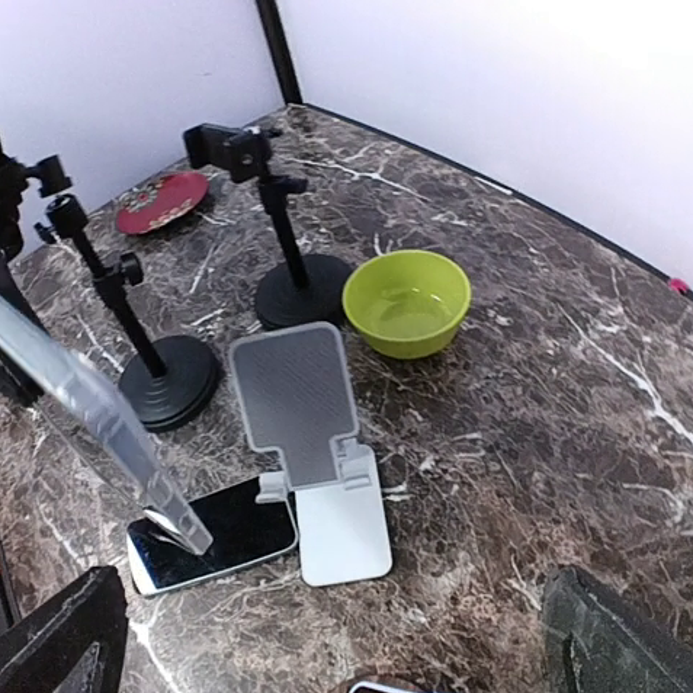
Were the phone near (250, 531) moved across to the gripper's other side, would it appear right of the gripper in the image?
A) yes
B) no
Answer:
A
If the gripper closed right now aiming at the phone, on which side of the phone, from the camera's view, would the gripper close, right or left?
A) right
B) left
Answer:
A
